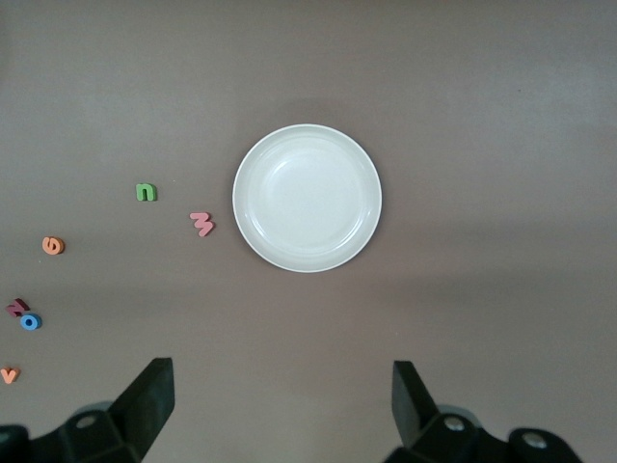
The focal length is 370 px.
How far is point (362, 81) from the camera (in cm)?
48.9
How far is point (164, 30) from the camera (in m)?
0.481
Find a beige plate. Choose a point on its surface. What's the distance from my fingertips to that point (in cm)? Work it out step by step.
Where the fingertips would meet: at (286, 368), depth ≈ 16.4 cm
Beige plate: at (307, 198), depth ≈ 51.6 cm
Forward = object depth − fingertip depth = 51.6 − 16.4 = 35.2 cm
Right of the fingertips ≈ 0.5 cm
Down from the fingertips ≈ -10.8 cm
Straight-line distance = √(forward² + right² + down²) = √(35.2² + 0.5² + (-10.8)²) = 36.8 cm
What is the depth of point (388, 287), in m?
0.543
